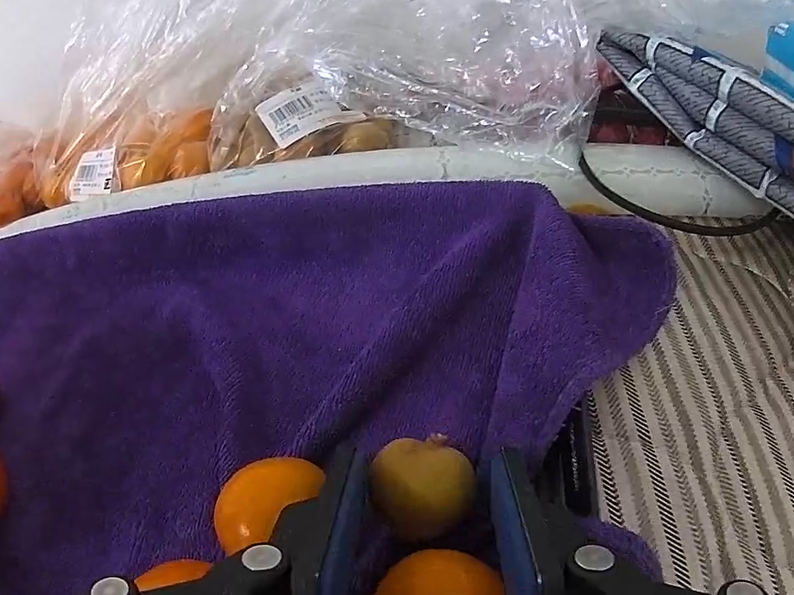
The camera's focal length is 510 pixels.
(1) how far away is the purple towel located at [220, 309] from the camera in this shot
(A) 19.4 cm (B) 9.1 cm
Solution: A
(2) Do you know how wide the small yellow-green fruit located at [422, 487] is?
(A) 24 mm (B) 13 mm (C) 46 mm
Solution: A
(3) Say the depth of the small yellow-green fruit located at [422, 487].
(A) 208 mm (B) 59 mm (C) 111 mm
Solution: C
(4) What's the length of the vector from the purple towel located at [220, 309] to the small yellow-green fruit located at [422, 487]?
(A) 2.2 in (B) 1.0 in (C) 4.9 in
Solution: C
